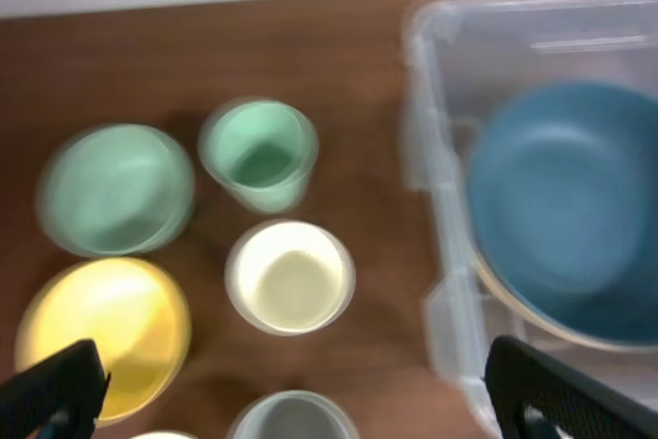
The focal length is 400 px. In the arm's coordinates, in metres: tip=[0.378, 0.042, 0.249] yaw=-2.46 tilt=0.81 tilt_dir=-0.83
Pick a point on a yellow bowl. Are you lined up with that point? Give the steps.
Yellow bowl: at (113, 302)
Going straight down, the gripper lands at: (315, 361)
Error right in the picture ≈ -0.176 m
Error up in the picture ≈ 0.046 m
Picture right, in the arm's axes = (cos(yaw), sin(yaw)) = (cos(-2.46), sin(-2.46)) = (-0.777, -0.630)
Picture up, in the arm's axes = (-sin(yaw), cos(yaw)) = (0.630, -0.777)
Move = error right × picture right + error up × picture up = -0.176 × (-0.777, -0.630) + 0.046 × (0.630, -0.777) = (0.166, 0.075) m
Target = tip + move = (0.378, 0.042) + (0.166, 0.075) = (0.544, 0.117) m
Length of the move = √(0.166² + 0.075²) = 0.182 m
Lined up (within 0.02 m)? 0.182 ≥ 0.02, so no
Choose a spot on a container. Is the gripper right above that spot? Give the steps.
Container: at (494, 47)
Going straight down, the gripper lands at: (315, 361)
Error right in the picture ≈ 0.138 m
Error up in the picture ≈ 0.223 m
Picture right, in the arm's axes = (cos(yaw), sin(yaw)) = (cos(-2.46), sin(-2.46)) = (-0.777, -0.630)
Picture up, in the arm's axes = (-sin(yaw), cos(yaw)) = (0.630, -0.777)
Move = error right × picture right + error up × picture up = 0.138 × (-0.777, -0.630) + 0.223 × (0.630, -0.777) = (0.033, -0.260) m
Target = tip + move = (0.378, 0.042) + (0.033, -0.260) = (0.411, -0.218) m
Length of the move = √(0.033² + (-0.260)²) = 0.262 m
Lined up (within 0.02 m)? 0.262 ≥ 0.02, so no
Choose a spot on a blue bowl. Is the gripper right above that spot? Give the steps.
Blue bowl: at (579, 181)
Going straight down, the gripper lands at: (315, 361)
Error right in the picture ≈ 0.235 m
Error up in the picture ≈ 0.151 m
Picture right, in the arm's axes = (cos(yaw), sin(yaw)) = (cos(-2.46), sin(-2.46)) = (-0.777, -0.630)
Picture up, in the arm's axes = (-sin(yaw), cos(yaw)) = (0.630, -0.777)
Move = error right × picture right + error up × picture up = 0.235 × (-0.777, -0.630) + 0.151 × (0.630, -0.777) = (-0.087, -0.265) m
Target = tip + move = (0.378, 0.042) + (-0.087, -0.265) = (0.291, -0.223) m
Length of the move = √((-0.087)² + (-0.265)²) = 0.279 m
Lined up (within 0.02 m)? 0.279 ≥ 0.02, so no
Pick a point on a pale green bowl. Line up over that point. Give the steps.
Pale green bowl: at (115, 199)
Going straight down, the gripper lands at: (315, 361)
Error right in the picture ≈ -0.195 m
Error up in the picture ≈ 0.148 m
Picture right, in the arm's axes = (cos(yaw), sin(yaw)) = (cos(-2.46), sin(-2.46)) = (-0.777, -0.630)
Picture up, in the arm's axes = (-sin(yaw), cos(yaw)) = (0.630, -0.777)
Move = error right × picture right + error up × picture up = -0.195 × (-0.777, -0.630) + 0.148 × (0.630, -0.777) = (0.245, 0.008) m
Target = tip + move = (0.378, 0.042) + (0.245, 0.008) = (0.623, 0.050) m
Length of the move = √(0.245² + 0.008²) = 0.245 m
Lined up before moving (within 0.02 m)? 0.245 ≥ 0.02, so no
